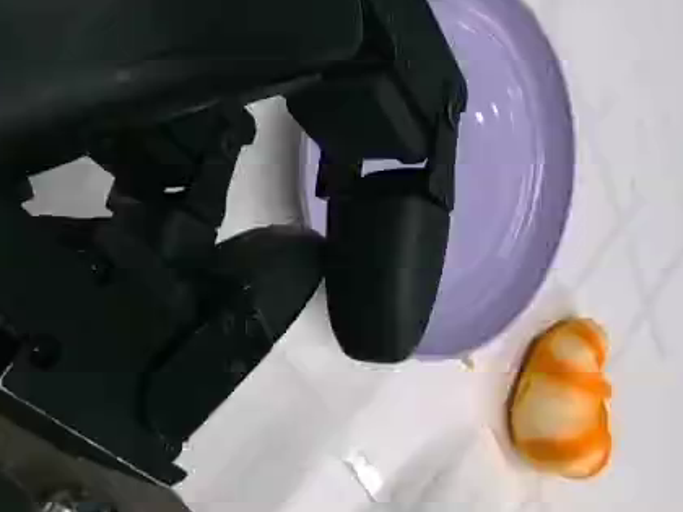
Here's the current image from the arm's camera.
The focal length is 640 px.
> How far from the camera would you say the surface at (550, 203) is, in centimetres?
38.0
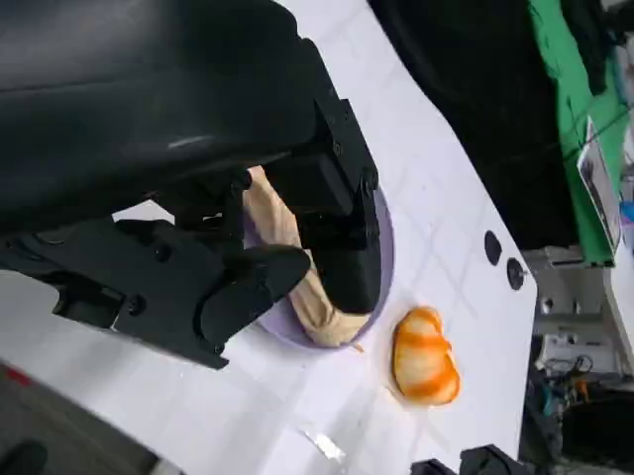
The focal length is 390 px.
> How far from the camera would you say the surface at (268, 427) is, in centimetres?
29.3
